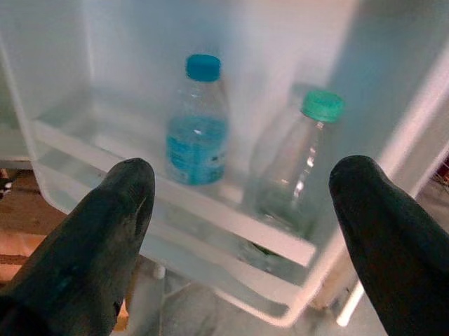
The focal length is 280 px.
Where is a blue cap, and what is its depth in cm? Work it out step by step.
Pixel: (201, 66)
Opposite edges: (186, 66), (219, 69)
Span in the image = sqrt((219 - 186)**2 + (69 - 66)**2) = 33 px
Real span ~ 2.8 cm
Distance from the camera = focal length * real span / span in the image = 280 * 2.8 / 33 = 23.8 cm
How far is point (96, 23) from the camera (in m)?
0.297
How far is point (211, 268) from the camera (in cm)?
27.4
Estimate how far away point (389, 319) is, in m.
0.069
